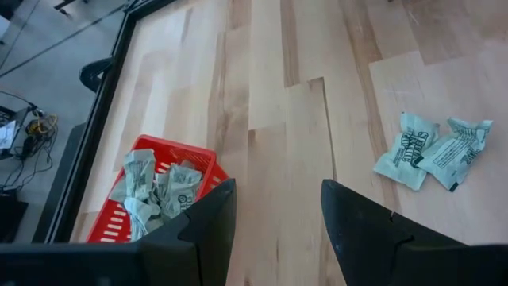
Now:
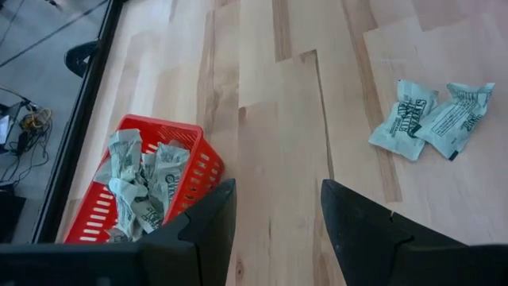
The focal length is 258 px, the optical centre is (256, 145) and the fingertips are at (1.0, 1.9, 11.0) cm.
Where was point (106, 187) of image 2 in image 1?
[121, 204]
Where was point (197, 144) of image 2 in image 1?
[210, 169]
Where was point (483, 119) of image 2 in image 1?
[482, 154]
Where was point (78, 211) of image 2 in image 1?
[93, 227]
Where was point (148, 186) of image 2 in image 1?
[161, 205]
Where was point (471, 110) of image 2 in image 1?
[470, 145]
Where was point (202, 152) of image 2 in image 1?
[214, 175]
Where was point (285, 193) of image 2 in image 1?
[292, 216]
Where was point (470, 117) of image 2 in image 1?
[469, 152]
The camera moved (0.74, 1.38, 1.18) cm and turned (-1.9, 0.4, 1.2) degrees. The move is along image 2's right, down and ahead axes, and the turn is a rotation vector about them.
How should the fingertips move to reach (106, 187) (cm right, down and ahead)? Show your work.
Match in image 1: (121, 204)
Lens distortion: small
Corrected for the turn = (121, 204) rotated by (1.9, -0.4, -1.2) degrees = (121, 198)
Disparity in x = 121 − 106 = 15 px
Pixels from centre = 121 − 256 = -135 px
Depth = (focal length × move right − pixels from centre × move ahead) ÷ disparity = (258 × 0.74 − (-135) × 1.18) ÷ 15 = (190.92 − (-159.3)) ÷ 15 = 350.22 ÷ 15 = 23.3 cm
Right of the camera = (x − centre x) × depth ÷ focal length = (106 − 256) × 23.3 ÷ 258 = -13.5 cm
Down from the camera = (y − centre y) × depth ÷ focal length = (187 − 145) × 23.3 ÷ 258 = 3.8 cm
Offset = (right, down, depth) − fingertips = (-13.5, 3.8, 23.3) − (1.0, 1.9, 11.0) = (-14.5, 1.9, 12.3) cm
Between the fingers? no
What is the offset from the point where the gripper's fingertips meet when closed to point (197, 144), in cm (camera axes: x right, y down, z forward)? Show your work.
Match in image 1: (210, 169)
Lens distortion: small
Corrected for the turn = (210, 169) rotated by (1.9, -0.4, -1.2) degrees = (209, 161)
Disparity in y = 161 − 144 = 17 px
Pixels from centre = 161 − 145 = 16 px
Depth = (focal length × move down − pixels from centre × move ahead) ÷ disparity = (258 × 1.38 − 16 × 1.18) ÷ 17 = (356.04 − 18.88) ÷ 17 = 337.16 ÷ 17 = 19.8 cm
Right of the camera = (x − centre x) × depth ÷ focal length = (197 − 256) × 19.8 ÷ 258 = -4.5 cm
Down from the camera = (y − centre y) × depth ÷ focal length = (144 − 145) × 19.8 ÷ 258 = -0.1 cm
Offset = (right, down, depth) − fingertips = (-4.5, -0.1, 19.8) − (1.0, 1.9, 11.0) = (-5.5, -2.0, 8.8) cm
Between the fingers? no
